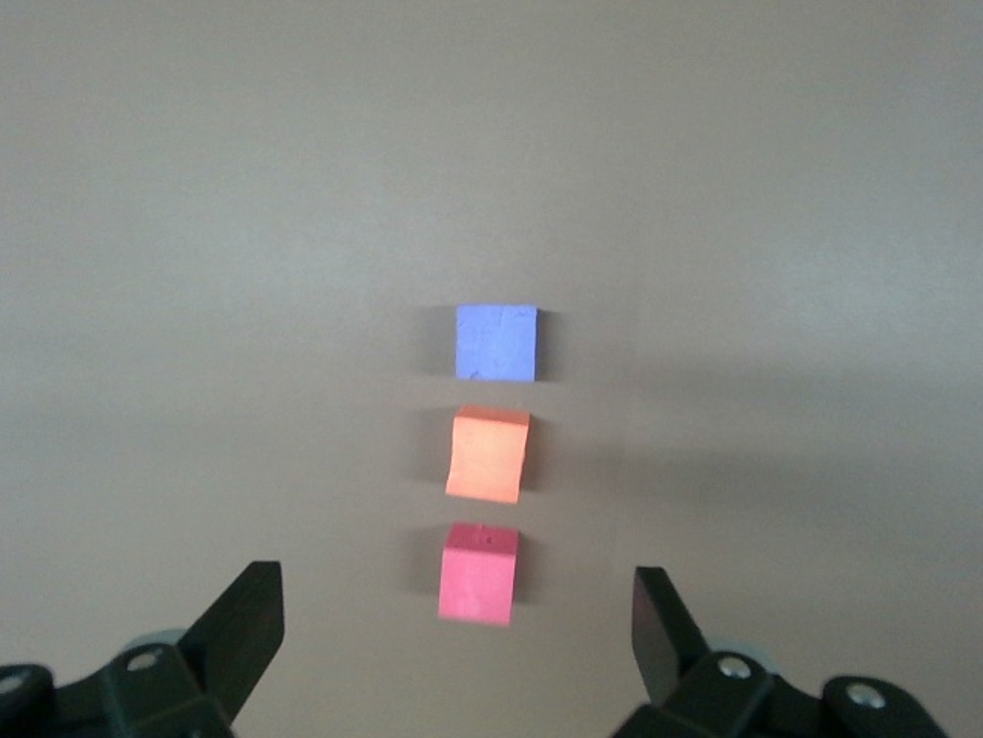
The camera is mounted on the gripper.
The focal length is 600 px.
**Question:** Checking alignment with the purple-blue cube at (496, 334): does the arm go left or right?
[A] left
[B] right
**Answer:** B

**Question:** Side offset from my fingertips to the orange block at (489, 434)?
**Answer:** Right: 4 mm

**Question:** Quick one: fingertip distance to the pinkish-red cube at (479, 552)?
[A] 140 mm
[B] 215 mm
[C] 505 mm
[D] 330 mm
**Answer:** D

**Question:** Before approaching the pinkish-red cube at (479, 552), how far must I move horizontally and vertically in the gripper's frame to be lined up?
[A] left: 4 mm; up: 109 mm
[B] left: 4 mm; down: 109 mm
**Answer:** B

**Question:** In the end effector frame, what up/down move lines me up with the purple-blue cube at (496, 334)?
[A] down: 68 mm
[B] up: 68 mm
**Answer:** B

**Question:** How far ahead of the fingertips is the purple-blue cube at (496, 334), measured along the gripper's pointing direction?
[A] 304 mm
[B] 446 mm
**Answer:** A

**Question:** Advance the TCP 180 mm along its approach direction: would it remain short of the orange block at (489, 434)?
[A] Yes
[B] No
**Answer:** A

